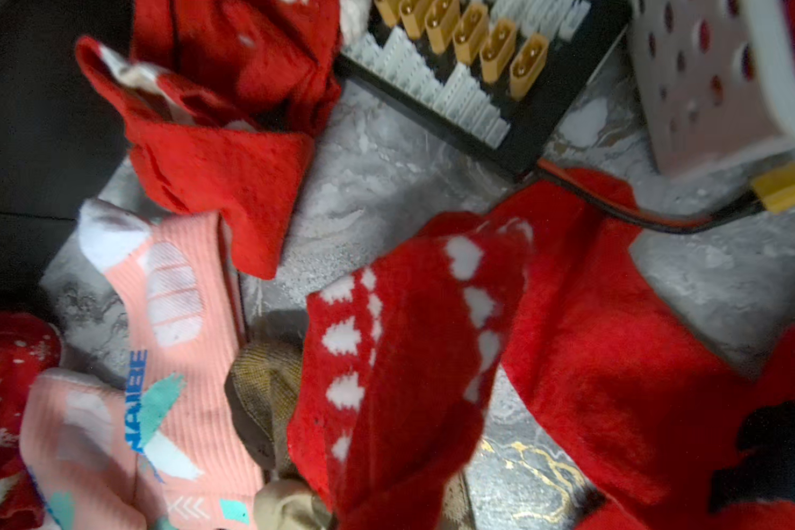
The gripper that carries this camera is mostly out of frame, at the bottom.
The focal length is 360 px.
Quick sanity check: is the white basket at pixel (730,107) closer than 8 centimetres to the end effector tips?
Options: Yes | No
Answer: No
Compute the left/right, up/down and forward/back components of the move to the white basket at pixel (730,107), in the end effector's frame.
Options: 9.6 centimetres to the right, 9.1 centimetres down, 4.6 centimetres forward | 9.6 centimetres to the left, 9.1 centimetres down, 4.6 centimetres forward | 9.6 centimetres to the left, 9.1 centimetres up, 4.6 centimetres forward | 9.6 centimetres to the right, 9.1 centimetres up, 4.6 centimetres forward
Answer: 9.6 centimetres to the right, 9.1 centimetres up, 4.6 centimetres forward
